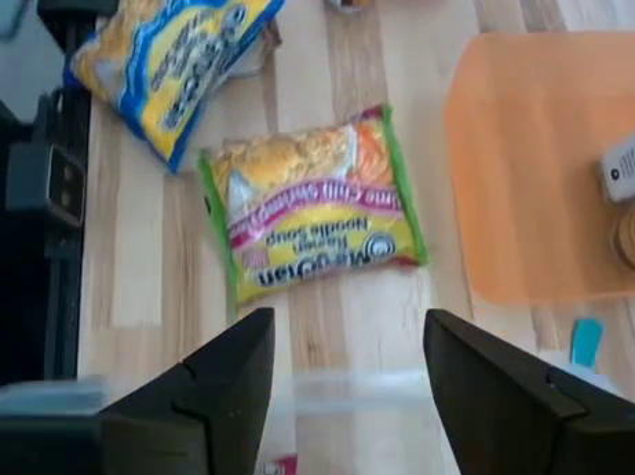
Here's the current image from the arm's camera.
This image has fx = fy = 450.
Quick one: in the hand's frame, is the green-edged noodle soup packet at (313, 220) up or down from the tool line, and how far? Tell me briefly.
It's 3.0 centimetres down in the gripper's frame.
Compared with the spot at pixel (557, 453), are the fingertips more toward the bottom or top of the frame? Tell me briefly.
The fingertips are nearer the top of the frame than the spot at pixel (557, 453).
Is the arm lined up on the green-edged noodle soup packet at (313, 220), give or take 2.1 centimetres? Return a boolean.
false
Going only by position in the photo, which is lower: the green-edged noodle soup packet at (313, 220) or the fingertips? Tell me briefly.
In the photo, the fingertips appear lower than the green-edged noodle soup packet at (313, 220).
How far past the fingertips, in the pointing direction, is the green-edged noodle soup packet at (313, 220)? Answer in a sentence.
The forward offset of the green-edged noodle soup packet at (313, 220) from the gripper's fingertips along the gripper's axis is 18.5 centimetres.
